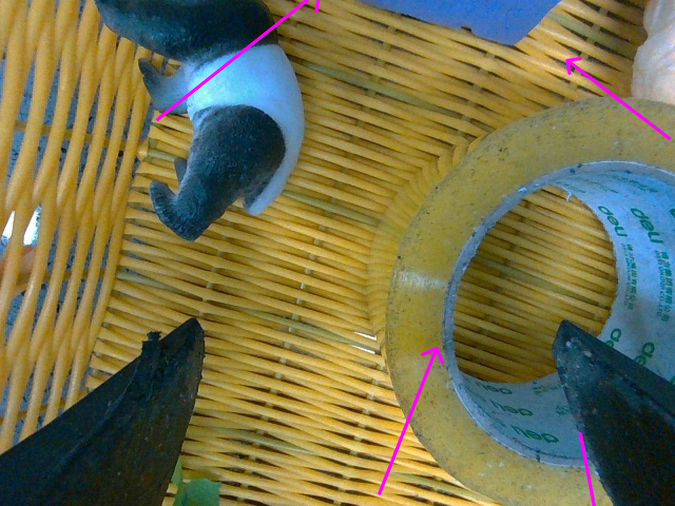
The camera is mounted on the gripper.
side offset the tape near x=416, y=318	right: 0.9 cm
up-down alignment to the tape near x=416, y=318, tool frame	up: 0.3 cm
